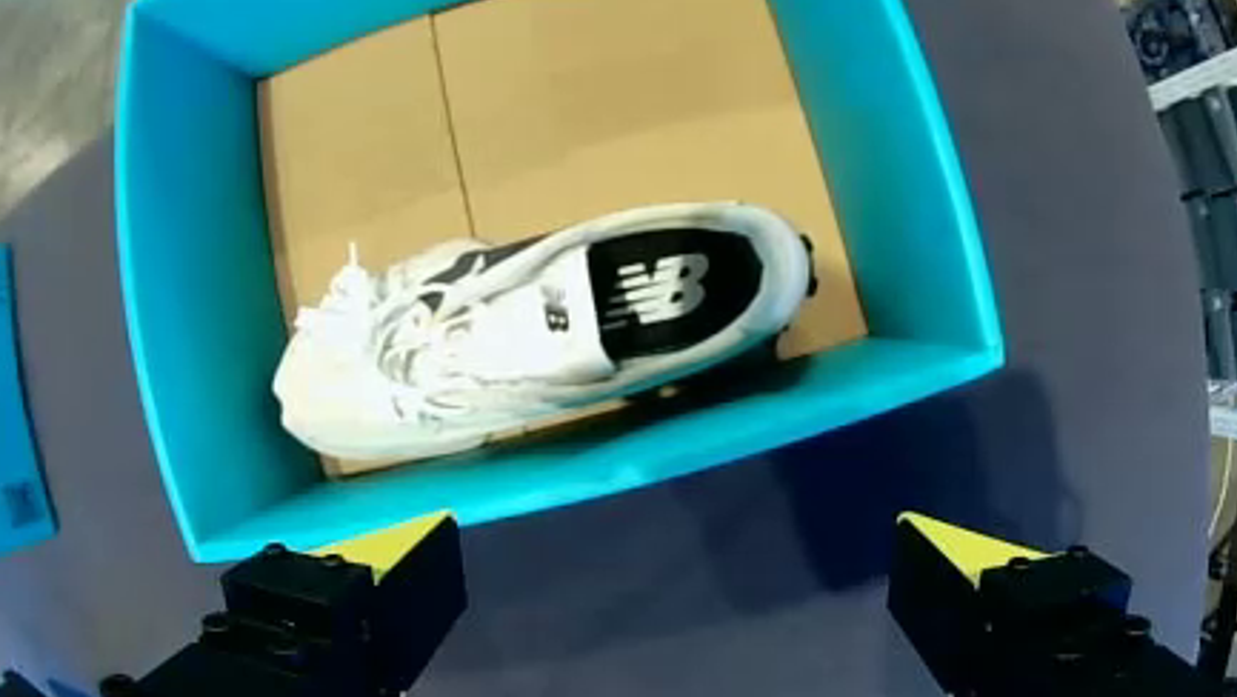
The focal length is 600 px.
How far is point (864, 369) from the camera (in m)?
0.248
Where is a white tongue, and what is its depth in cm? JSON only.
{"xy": [535, 332], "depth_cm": 23.6}
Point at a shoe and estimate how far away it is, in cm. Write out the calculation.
Location: (472, 344)
Opposite edges: (530, 240), (556, 412)
Span in pixels = sqrt((556 - 530)^2 + (412 - 240)^2) = 174 px
Actual span ≈ 7.2 cm
Depth = focal length * actual span / span in pixels = 600 * 7.2 / 174 = 24.8 cm
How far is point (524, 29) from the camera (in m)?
0.339
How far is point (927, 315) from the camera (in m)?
0.259
